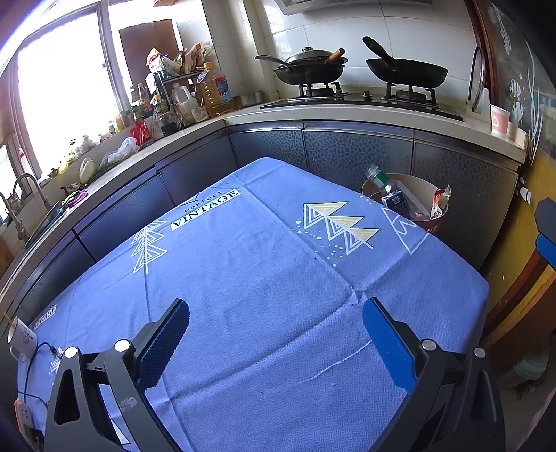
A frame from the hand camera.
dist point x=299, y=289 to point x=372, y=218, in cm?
Around 16.7 centimetres, point to point.

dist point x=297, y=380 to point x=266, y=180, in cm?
Around 40.7 centimetres, point to point.

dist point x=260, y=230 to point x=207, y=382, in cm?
Around 24.3 centimetres, point to point.

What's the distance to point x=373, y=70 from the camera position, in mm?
518 millimetres.

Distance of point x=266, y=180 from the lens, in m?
Maybe 0.476 metres.

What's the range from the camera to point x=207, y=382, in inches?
7.5 inches or so.

